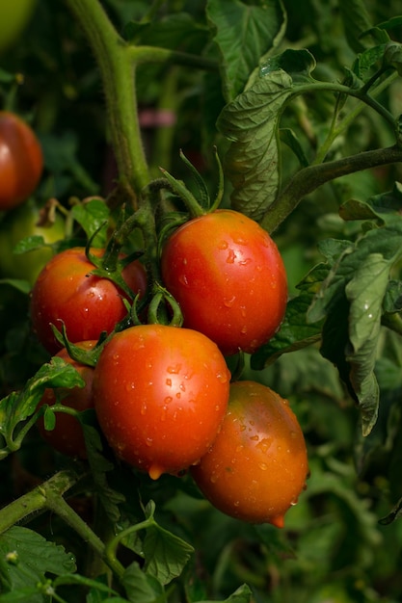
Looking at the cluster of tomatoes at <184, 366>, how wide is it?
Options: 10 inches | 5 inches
5 inches

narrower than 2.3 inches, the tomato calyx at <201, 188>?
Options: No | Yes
Yes

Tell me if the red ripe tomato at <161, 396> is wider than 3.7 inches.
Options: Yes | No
No

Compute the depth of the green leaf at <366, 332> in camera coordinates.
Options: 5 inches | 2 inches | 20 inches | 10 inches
20 inches

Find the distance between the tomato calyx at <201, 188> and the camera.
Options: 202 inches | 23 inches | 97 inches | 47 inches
23 inches

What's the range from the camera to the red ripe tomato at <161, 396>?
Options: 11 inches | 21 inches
21 inches

